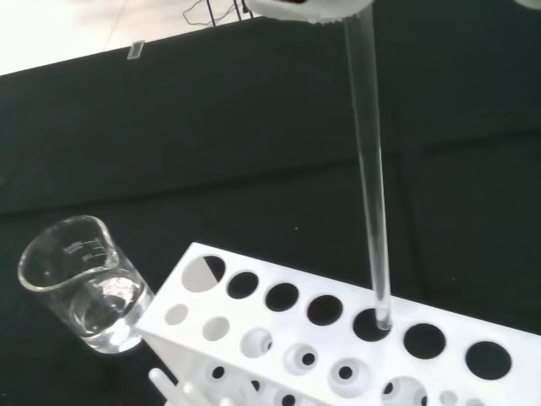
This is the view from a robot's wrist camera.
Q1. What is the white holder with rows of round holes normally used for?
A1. It is normally used to hold test tubes upright.

Q2. Which object has the greater depth, point [230, 165] or point [161, 86]?
A2. Point [161, 86]

Q3. What distance separates point [188, 169] from the camera? Round it.
A3. 22 in

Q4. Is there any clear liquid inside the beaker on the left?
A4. Yes, the beaker holds some clear liquid.

Q5. I'm trying to tell which is farther from the camera, point [226, 315] or point [45, 314].
A5. Point [45, 314]

Q6. Estimate the camera's range to the white test tube rack located at [287, 334]. Round it.
A6. 12 in

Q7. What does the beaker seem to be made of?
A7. It seems to be made of clear glass.

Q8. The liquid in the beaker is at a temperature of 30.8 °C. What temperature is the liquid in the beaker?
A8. It is 30.8 °C.

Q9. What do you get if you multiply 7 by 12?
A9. Multiplying 7 by 12 gives 84.

